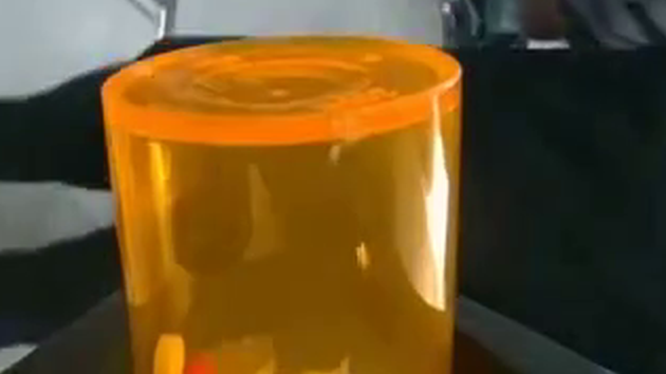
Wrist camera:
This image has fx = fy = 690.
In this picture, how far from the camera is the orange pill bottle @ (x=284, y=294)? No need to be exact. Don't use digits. Three inches.
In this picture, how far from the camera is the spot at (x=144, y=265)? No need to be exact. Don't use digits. Three inches.
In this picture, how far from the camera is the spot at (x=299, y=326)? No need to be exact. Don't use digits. Three inches.
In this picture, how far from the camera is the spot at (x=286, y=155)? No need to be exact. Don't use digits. Three inches.
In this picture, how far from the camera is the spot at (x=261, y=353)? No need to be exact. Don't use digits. Three inches.
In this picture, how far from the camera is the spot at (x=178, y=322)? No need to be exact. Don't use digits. Three inches.
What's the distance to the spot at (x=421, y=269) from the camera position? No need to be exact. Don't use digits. Three inches.
